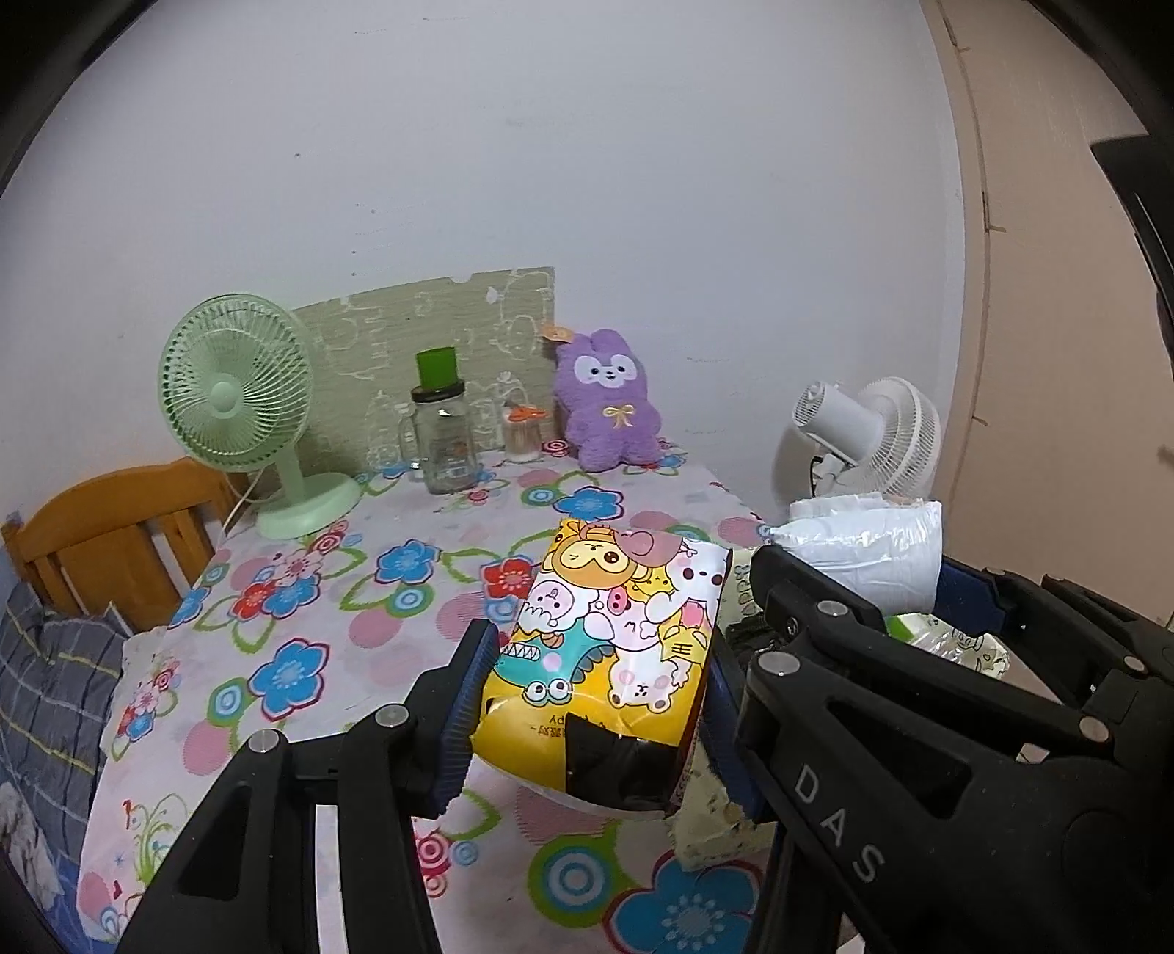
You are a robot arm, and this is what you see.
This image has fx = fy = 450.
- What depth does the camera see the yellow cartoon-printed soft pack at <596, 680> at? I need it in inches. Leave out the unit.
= 3.8
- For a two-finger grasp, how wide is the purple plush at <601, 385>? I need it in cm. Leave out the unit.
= 11.8
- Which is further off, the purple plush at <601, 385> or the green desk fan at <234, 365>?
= purple plush
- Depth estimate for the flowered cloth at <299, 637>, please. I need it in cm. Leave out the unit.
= 34.7
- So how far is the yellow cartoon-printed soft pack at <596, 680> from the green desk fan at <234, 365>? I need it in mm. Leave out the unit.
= 500
